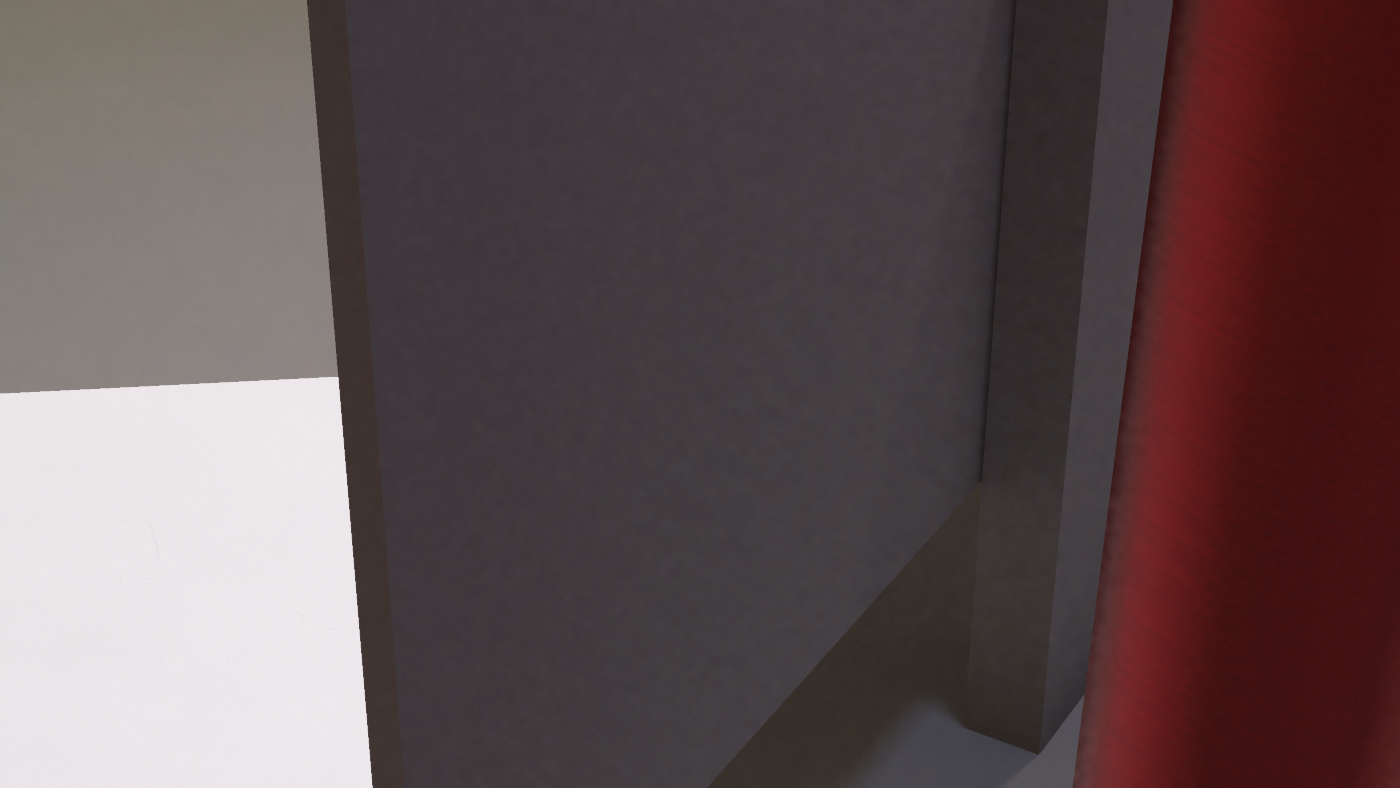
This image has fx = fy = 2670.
Tell me how far it is between the spot at (912, 538) and the spot at (702, 115).
1) 380 mm 2) 212 mm
2
What depth would a depth sensor at the camera report for the spot at (789, 291)?
1) 619 mm 2) 284 mm
1
How far is the spot at (1136, 322) from the spot at (644, 754)?
1) 335 mm 2) 85 mm 3) 169 mm
1
